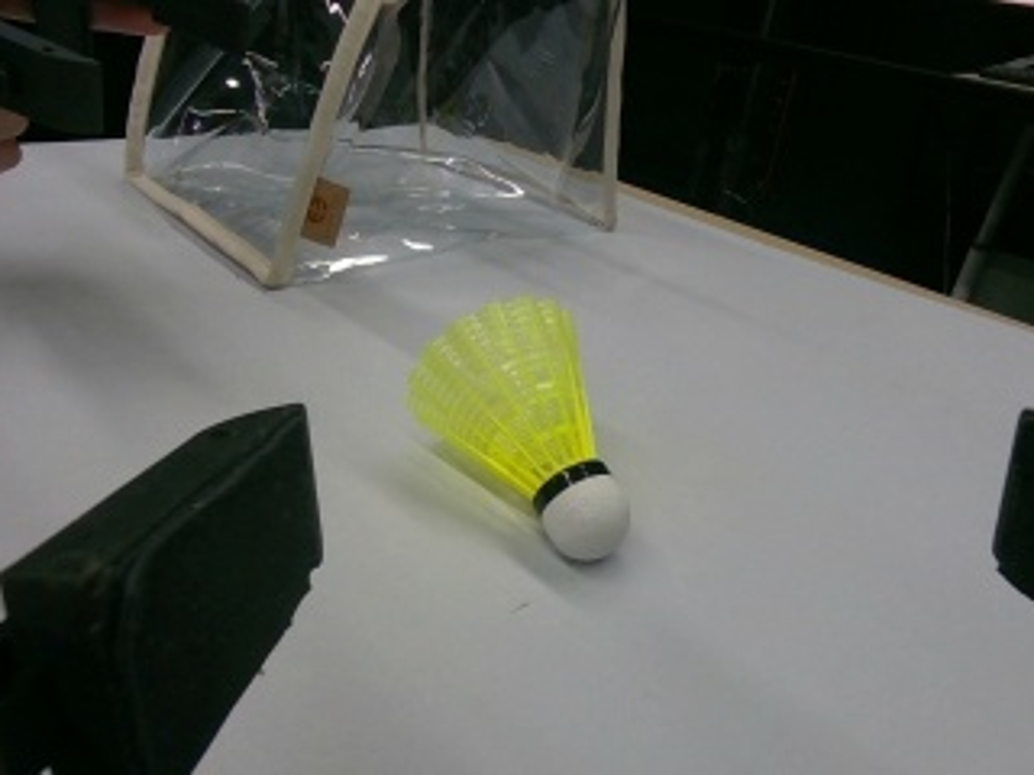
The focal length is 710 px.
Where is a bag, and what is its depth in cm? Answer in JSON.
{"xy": [395, 134], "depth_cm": 38.3}
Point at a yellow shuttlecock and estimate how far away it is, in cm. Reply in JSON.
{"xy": [495, 379], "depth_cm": 22.9}
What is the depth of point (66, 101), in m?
0.20
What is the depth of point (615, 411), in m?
0.29
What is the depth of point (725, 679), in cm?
18.4
